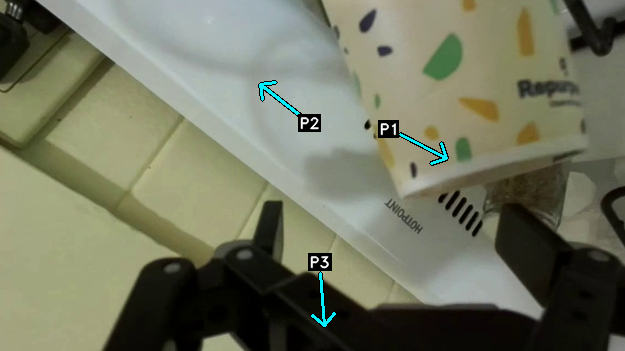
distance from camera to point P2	24.4 cm.
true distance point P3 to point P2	18.7 cm.
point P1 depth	11.5 cm.
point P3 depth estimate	8.1 cm.
